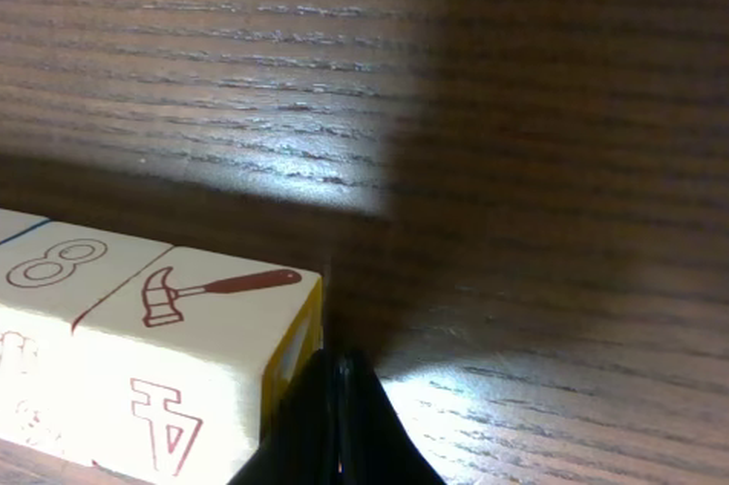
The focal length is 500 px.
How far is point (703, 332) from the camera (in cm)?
7.8
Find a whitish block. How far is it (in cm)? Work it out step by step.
Location: (198, 340)
Opposite edges: (75, 346), (284, 386)
Size in pixels = √((284 − 75)² + (386 − 346)²) = 213 px
Real size ≈ 3.4 cm
Distance = focal length × real size ÷ size in pixels = 500 × 3.4 ÷ 213 = 8.0 cm
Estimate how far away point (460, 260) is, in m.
0.085
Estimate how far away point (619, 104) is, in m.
0.070
